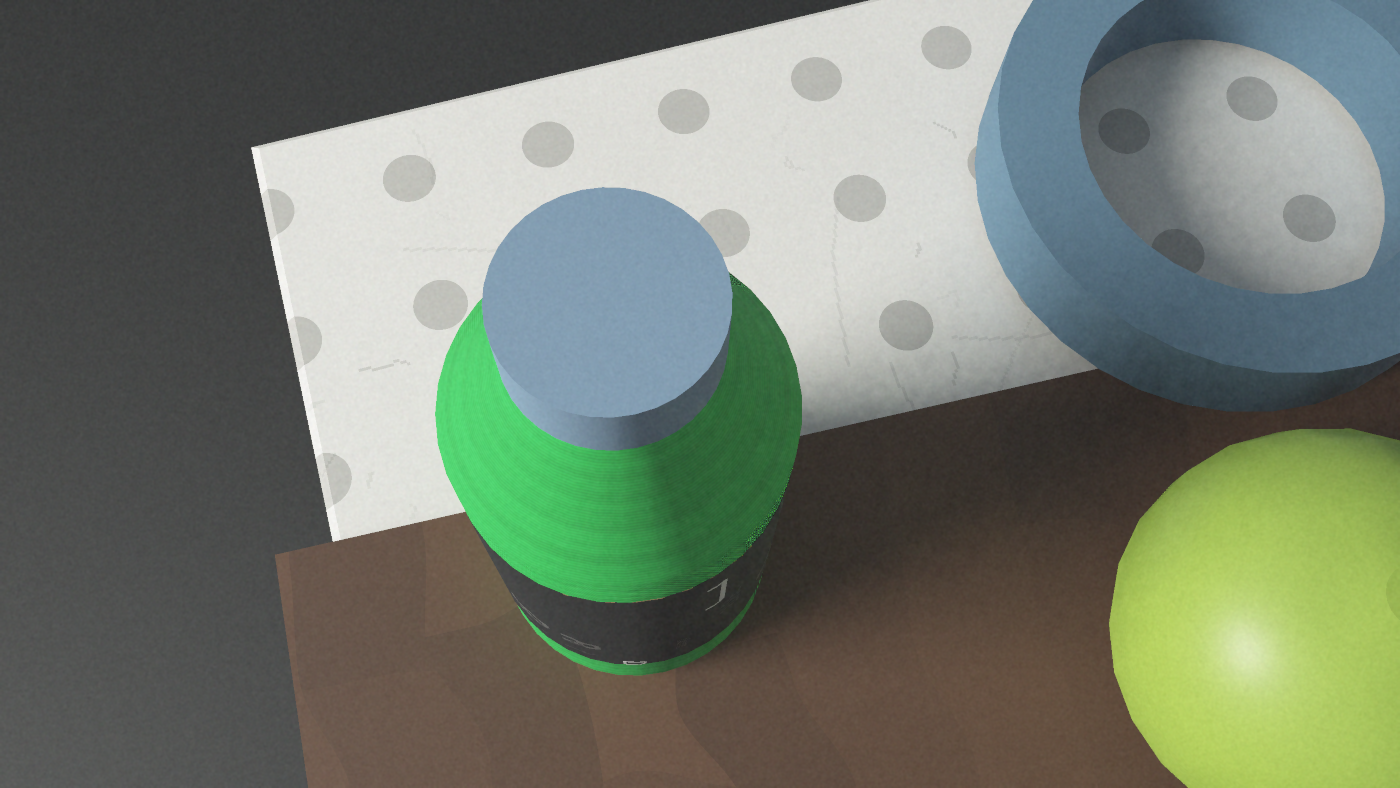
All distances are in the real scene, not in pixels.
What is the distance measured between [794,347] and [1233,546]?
107 mm

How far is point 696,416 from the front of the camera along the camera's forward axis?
0.588ft

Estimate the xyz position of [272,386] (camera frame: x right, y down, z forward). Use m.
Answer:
(-0.288, -0.005, 0.937)

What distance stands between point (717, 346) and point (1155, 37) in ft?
0.677

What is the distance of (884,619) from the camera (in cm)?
28.2

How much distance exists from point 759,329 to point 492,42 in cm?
88.4

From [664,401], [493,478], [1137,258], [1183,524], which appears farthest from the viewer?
[1137,258]

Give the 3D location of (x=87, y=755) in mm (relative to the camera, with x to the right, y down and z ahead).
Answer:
(-376, 222, 855)

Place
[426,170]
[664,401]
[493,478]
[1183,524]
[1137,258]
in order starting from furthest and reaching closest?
1. [426,170]
2. [1137,258]
3. [1183,524]
4. [493,478]
5. [664,401]

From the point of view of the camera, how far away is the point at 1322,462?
0.232m

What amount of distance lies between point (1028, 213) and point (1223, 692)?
0.350ft

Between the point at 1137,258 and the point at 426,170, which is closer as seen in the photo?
the point at 1137,258

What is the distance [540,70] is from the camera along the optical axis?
1.022 metres

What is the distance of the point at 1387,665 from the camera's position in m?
0.214

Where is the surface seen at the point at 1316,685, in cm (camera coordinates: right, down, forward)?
(9.6, 4.5, 21.6)

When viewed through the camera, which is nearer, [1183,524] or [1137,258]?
[1183,524]

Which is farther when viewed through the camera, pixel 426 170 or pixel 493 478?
pixel 426 170

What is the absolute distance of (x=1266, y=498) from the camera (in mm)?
230

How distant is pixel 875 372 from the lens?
0.993ft

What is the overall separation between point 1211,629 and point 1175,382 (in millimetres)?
78

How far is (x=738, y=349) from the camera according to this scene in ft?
0.613

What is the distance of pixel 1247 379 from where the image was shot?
0.281 metres

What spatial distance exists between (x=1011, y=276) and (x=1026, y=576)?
0.217 feet
